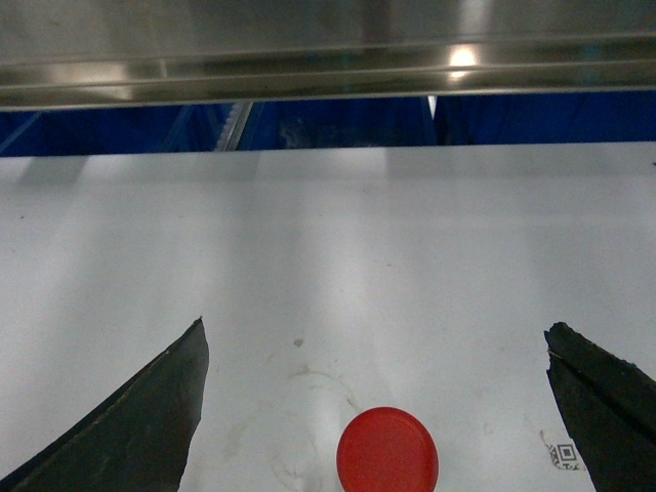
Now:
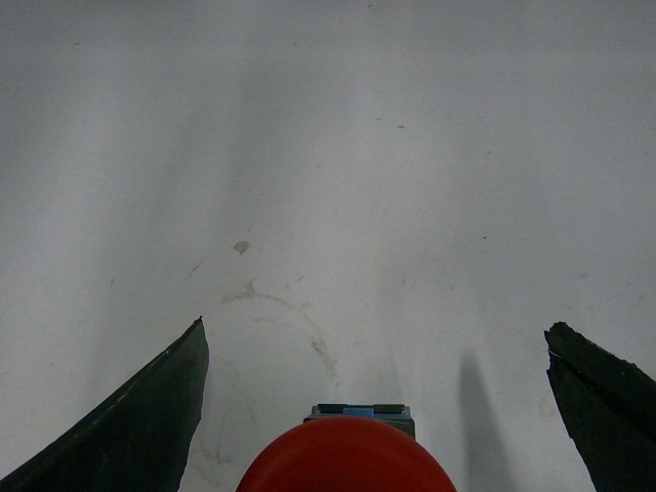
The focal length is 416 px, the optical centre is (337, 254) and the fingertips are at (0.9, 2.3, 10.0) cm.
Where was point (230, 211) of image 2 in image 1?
[289, 321]
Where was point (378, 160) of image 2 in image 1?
[378, 286]
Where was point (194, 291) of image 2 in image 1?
[271, 372]
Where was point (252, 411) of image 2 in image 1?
[314, 444]
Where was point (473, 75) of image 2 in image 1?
[428, 232]
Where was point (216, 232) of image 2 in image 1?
[282, 334]
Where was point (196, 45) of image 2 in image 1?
[257, 216]
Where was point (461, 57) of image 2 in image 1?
[421, 221]
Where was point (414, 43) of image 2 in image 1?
[392, 213]
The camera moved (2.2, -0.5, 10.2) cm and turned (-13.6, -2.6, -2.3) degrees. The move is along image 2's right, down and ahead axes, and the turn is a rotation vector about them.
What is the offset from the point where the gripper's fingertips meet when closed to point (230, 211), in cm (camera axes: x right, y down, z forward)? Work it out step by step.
In image 1: (289, 321)
Lens distortion: small
With the camera's turn undone = (289, 321) rotated by (13.6, 2.6, 2.3) degrees = (308, 220)
Disparity in x = 308 - 230 = 78 px
Pixels from centre = 308 - 337 = -29 px
Depth = (focal length * move right - pixels from centre * move ahead) / disparity = (416 * 2.2 - (-29) * 10.2) / 78 = (915.2 - (-295.8)) / 78 = 1211 / 78 = 15.5 cm
Right of the camera = (x - centre x) * depth / focal length = (230 - 337) * 15.5 / 416 = -4.0 cm
Down from the camera = (y - centre y) * depth / focal length = (211 - 254) * 15.5 / 416 = -1.6 cm
Offset = (right, down, depth) - fingertips = (-4.0, -1.6, 15.5) - (0.9, 2.3, 10.0) = (-4.9, -3.9, 5.5) cm
Would closing now pinch that exact spot? no
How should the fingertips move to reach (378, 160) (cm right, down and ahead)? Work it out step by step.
In image 1: (378, 286)
Lens distortion: small
With the camera's turn undone = (378, 286) rotated by (13.6, 2.6, 2.3) degrees = (398, 189)
Disparity in y = 189 - 160 = 29 px
Pixels from centre = 189 - 254 = -65 px
Depth = (focal length * move down - pixels from centre * move ahead) / disparity = (416 * (-0.5) - (-65) * 10.2) / 29 = (-208 - (-663)) / 29 = 455 / 29 = 15.7 cm
Right of the camera = (x - centre x) * depth / focal length = (378 - 337) * 15.7 / 416 = 1.5 cm
Down from the camera = (y - centre y) * depth / focal length = (160 - 254) * 15.7 / 416 = -3.5 cm
Offset = (right, down, depth) - fingertips = (1.5, -3.5, 15.7) - (0.9, 2.3, 10.0) = (0.6, -5.8, 5.7) cm
Would closing now pinch that exact spot? no
